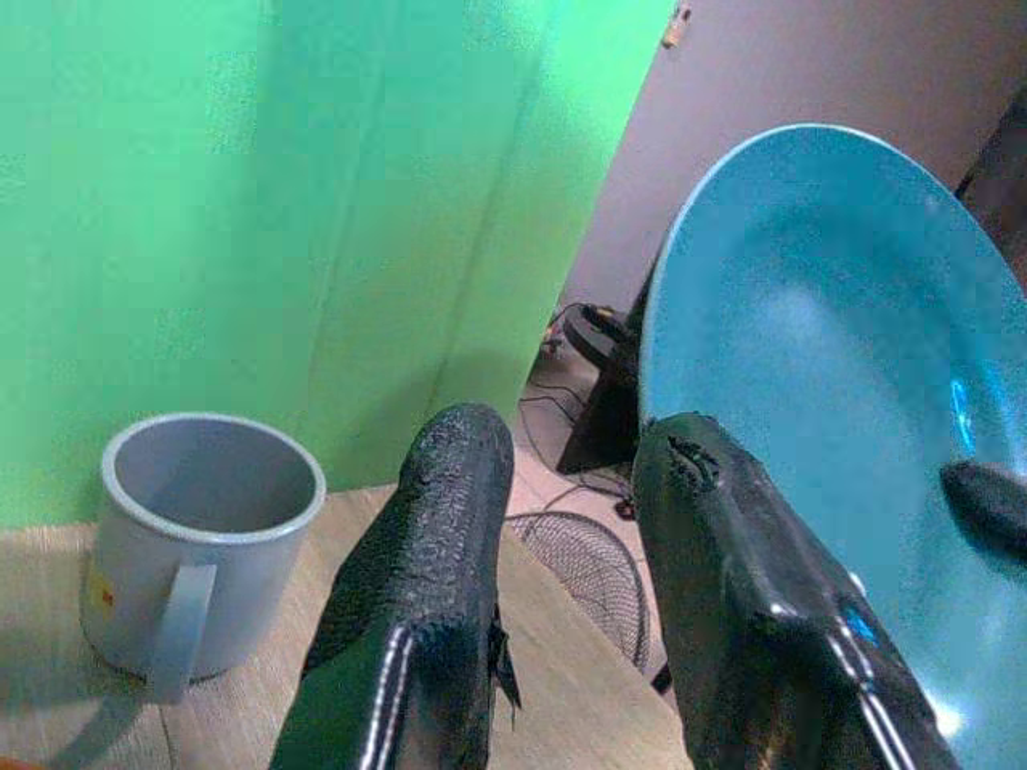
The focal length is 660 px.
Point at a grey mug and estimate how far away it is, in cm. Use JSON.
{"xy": [199, 536], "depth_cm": 24.6}
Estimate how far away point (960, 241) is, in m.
0.254
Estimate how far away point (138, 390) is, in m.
0.317
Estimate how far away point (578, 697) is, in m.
0.358
